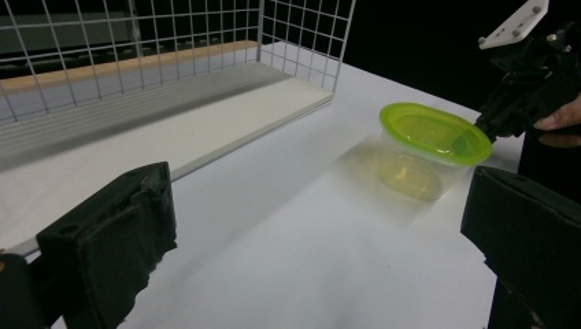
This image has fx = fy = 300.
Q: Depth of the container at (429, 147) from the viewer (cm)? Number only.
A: 25.9
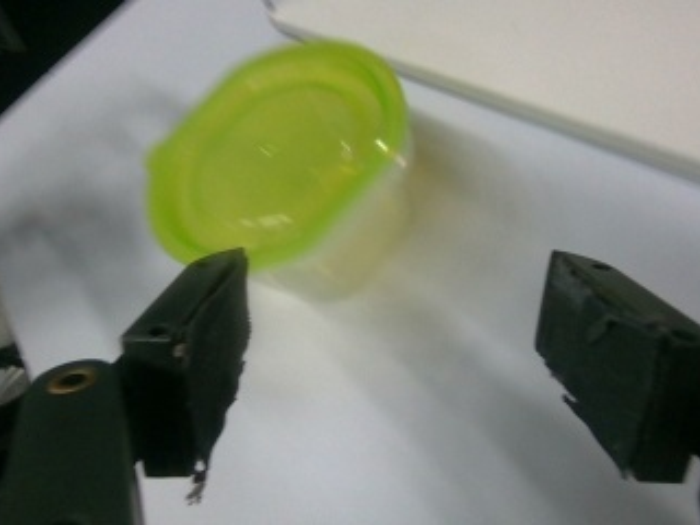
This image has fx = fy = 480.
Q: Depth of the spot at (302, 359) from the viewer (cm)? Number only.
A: 19.6
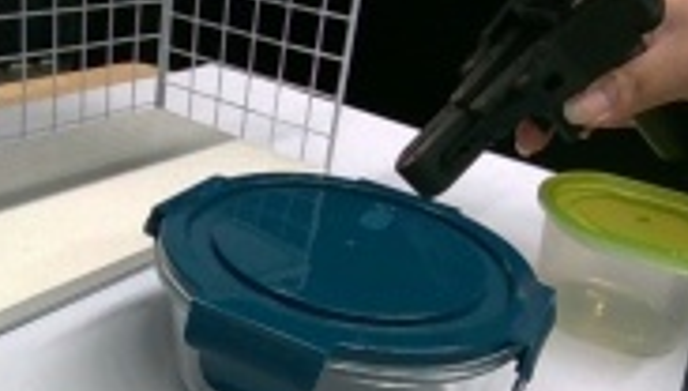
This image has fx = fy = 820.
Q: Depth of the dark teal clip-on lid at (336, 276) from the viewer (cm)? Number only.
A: 30.5
